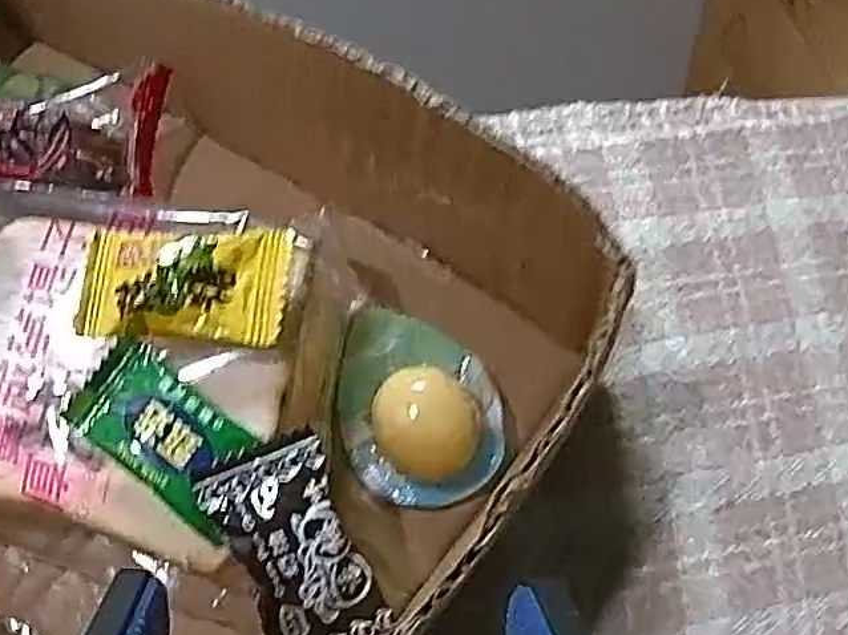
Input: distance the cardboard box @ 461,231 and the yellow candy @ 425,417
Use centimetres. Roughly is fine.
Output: ~5 centimetres
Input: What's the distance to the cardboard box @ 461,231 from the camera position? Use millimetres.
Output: 206 millimetres.
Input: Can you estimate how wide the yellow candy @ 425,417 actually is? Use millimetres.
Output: Around 29 millimetres across.
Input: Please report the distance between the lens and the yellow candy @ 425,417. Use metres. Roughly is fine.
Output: Close to 0.19 metres.
